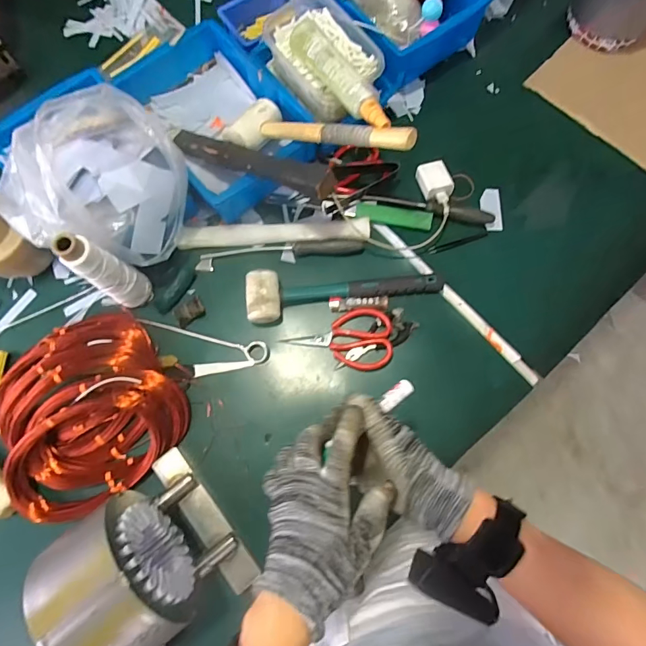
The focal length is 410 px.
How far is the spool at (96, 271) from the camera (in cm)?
55.8
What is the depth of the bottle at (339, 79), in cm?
54.9
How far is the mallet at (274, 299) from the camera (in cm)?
60.6
